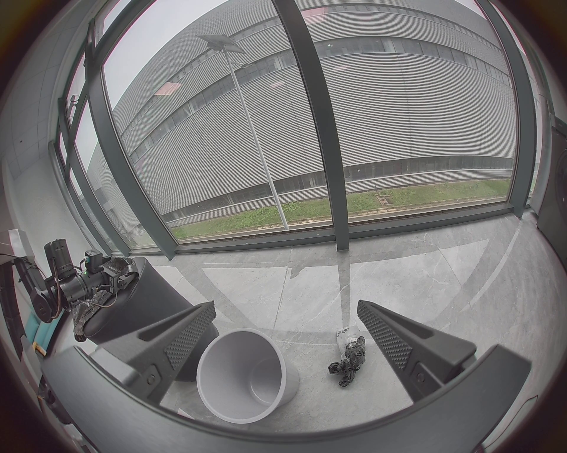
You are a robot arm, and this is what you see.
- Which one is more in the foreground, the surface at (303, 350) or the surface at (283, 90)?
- The surface at (303, 350) is in front.
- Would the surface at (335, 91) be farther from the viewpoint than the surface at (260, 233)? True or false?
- false
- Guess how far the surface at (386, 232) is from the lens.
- Roughly 731 mm from the viewpoint.
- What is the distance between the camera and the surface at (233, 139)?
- Estimated at 687 mm.
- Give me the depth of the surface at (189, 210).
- The camera is 1036 mm from the surface at (189, 210).
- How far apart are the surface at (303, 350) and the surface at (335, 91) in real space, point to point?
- About 1002 mm, straight-line.
